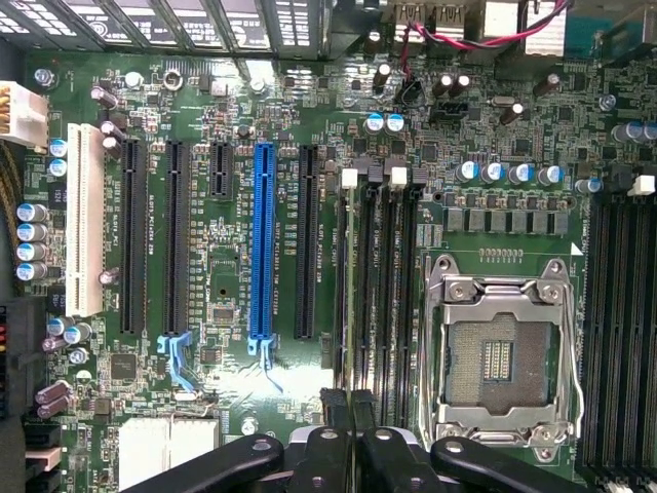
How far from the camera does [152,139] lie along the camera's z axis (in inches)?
7.64

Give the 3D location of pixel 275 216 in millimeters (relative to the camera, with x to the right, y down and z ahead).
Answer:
(-25, -17, 197)

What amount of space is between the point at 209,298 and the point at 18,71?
14.0 cm

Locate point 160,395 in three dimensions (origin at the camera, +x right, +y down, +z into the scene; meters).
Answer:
(-0.082, 0.071, 0.198)

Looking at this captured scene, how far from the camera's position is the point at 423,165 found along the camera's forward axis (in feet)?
0.650

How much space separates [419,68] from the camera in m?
0.196

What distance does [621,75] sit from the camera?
0.658 feet

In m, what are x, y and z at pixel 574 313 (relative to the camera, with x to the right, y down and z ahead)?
(0.125, 0.032, 0.203)

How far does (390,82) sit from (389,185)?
5.4cm

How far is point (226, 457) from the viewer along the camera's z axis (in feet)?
0.287

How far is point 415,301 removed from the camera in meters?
0.199

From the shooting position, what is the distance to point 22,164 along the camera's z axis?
191 mm

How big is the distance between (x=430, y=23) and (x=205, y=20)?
9.9 cm

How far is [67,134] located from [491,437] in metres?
0.255

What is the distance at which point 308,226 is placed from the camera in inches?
7.68

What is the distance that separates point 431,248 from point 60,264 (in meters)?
0.181

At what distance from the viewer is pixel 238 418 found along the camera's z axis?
0.655 ft

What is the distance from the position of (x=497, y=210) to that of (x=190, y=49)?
0.166 m
